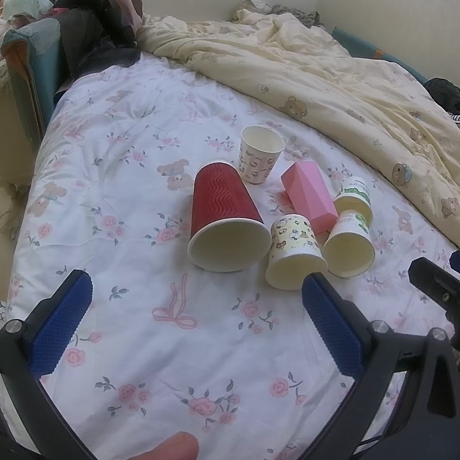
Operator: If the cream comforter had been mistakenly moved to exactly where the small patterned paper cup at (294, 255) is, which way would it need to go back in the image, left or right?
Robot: right
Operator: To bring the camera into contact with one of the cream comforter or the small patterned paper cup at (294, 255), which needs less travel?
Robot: the small patterned paper cup
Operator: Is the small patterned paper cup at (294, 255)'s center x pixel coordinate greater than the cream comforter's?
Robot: no
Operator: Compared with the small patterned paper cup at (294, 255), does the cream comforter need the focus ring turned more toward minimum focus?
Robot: no
